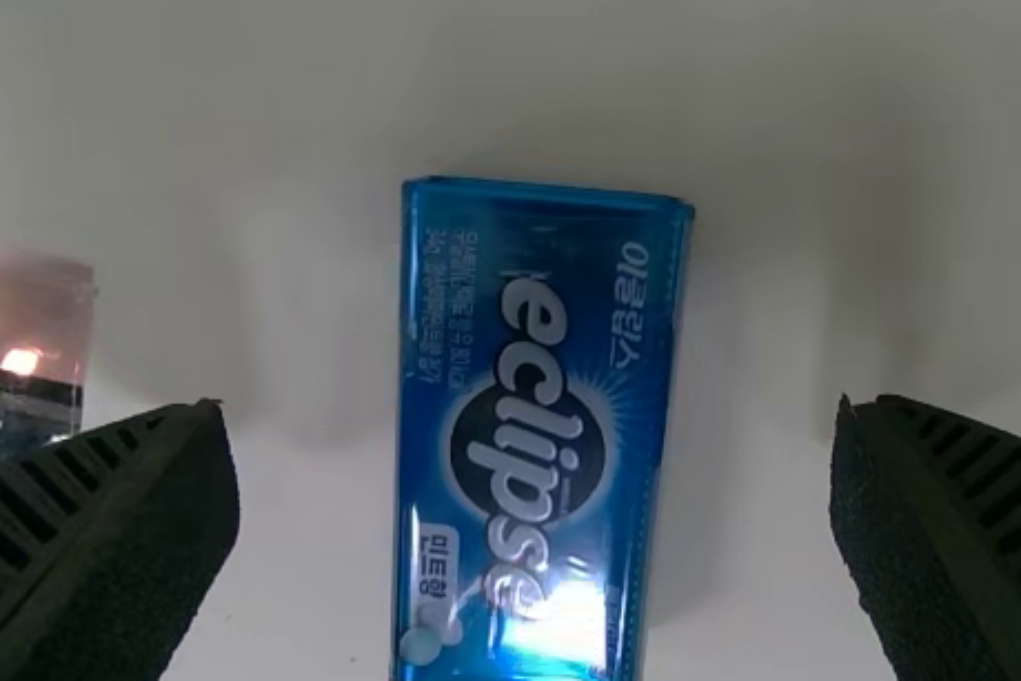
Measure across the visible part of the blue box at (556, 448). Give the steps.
Actual size ~ 3.6 cm
Edges: (398, 434), (659, 457)
Size in the image = sqrt((659 - 398)**2 + (457 - 434)**2) = 262 px
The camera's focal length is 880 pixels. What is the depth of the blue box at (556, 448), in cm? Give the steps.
Distance = focal length * actual size / size in the image = 880 * 3.6 / 262 = 12.1 cm
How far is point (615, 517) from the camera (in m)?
0.122
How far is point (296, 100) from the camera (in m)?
0.129
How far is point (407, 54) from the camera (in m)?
0.127
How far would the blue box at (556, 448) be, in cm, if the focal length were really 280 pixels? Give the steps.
Distance = focal length * actual size / size in the image = 280 * 3.6 / 262 = 3.8 cm
